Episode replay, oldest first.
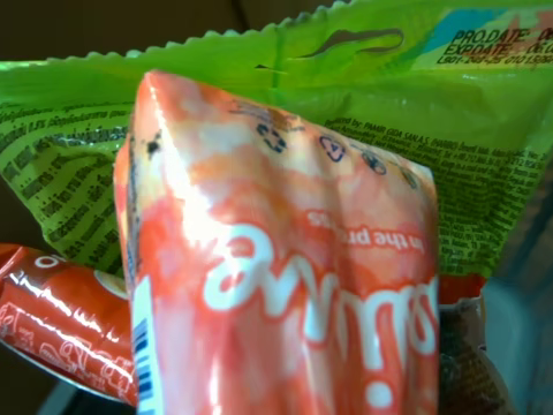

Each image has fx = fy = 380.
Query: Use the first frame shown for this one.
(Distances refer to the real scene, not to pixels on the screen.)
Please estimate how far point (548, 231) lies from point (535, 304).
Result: Measured point to point, point (548, 231) and point (535, 304) are 10.0 centimeters apart.
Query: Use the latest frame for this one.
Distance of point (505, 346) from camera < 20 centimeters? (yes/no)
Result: no
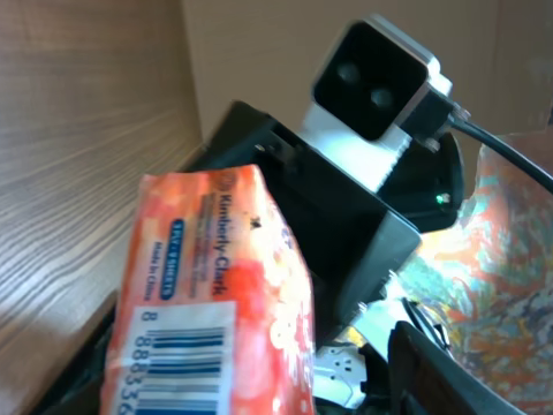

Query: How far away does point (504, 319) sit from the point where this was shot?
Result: In this image, the depth of point (504, 319) is roughly 293.9 centimeters.
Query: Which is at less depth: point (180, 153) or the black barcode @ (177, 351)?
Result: In the depth comparison of point (180, 153) and the black barcode @ (177, 351), the closer one is the black barcode @ (177, 351).
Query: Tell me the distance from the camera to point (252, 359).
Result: The camera is separated from point (252, 359) by 5.4 centimeters.
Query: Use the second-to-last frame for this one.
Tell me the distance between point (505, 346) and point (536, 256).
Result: In the real scene, point (505, 346) and point (536, 256) are separated by 10.5 centimeters, point to point.
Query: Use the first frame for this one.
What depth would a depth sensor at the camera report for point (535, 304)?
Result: Point (535, 304) is at a depth of 35.6 centimeters.
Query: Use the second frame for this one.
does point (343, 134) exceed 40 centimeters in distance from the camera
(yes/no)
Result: no
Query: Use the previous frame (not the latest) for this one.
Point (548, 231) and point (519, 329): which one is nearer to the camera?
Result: In the depth comparison of point (548, 231) and point (519, 329), the closer one is point (548, 231).
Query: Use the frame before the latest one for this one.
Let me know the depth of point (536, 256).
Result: From where the picture was taken, point (536, 256) is about 32.8 centimeters away.
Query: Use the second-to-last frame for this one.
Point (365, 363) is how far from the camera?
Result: The scene depth at point (365, 363) is 6.5 centimeters.
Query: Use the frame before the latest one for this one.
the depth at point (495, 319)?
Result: The camera sees point (495, 319) at a depth of 38.4 centimeters.
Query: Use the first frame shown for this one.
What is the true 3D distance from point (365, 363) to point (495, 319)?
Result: Point (365, 363) and point (495, 319) sit about 39.6 centimeters from each other.
